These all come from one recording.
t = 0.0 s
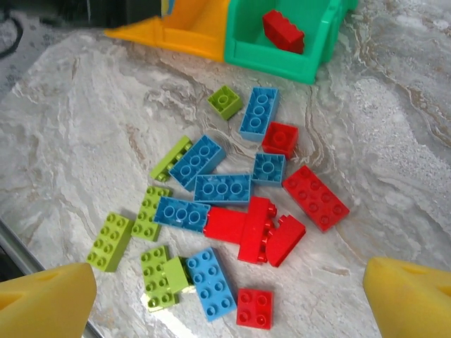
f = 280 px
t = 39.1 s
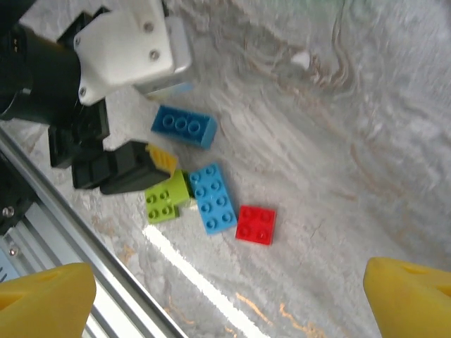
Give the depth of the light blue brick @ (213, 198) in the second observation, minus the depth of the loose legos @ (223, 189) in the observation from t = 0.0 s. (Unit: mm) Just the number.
-45
